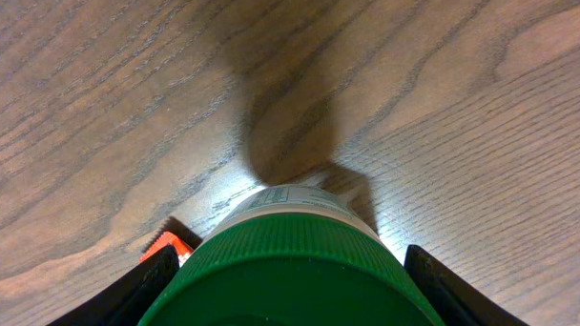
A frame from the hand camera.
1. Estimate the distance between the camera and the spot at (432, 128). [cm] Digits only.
15.2
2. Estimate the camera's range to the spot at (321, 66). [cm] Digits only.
14.1
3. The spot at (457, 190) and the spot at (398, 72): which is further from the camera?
spot at (457, 190)
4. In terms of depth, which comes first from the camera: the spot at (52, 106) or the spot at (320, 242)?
spot at (320, 242)
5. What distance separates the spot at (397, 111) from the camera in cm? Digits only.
14.9
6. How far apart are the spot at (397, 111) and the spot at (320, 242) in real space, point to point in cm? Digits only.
10.4
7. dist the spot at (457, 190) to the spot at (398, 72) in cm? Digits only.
7.2
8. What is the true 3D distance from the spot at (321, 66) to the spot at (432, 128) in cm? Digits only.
6.3
